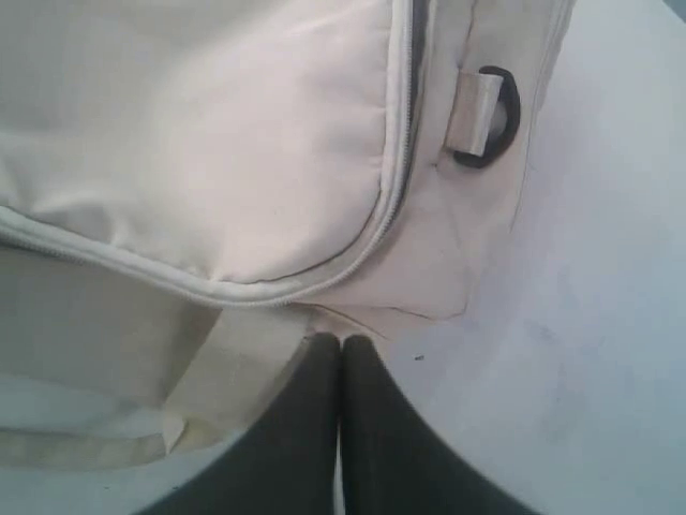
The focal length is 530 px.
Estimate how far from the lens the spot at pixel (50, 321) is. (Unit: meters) 0.245 meters
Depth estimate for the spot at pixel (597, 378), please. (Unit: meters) 0.425 meters
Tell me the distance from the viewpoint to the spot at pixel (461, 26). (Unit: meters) 0.267 meters
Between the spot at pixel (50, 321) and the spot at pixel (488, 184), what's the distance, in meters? 0.221 meters
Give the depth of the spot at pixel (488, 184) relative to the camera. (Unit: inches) 10.7 inches
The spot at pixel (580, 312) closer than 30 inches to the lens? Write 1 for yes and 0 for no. 1
